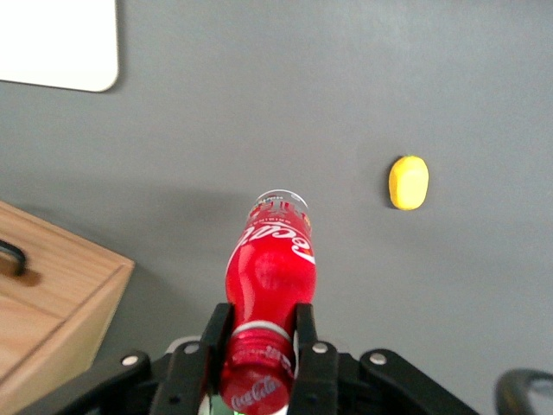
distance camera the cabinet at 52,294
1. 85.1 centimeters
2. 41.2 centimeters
2. 41.2 centimeters
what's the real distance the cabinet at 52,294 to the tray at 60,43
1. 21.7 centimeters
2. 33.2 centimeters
2. 33.2 centimeters
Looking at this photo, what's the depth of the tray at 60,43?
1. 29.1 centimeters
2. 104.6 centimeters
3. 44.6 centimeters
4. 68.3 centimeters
3. 44.6 centimeters
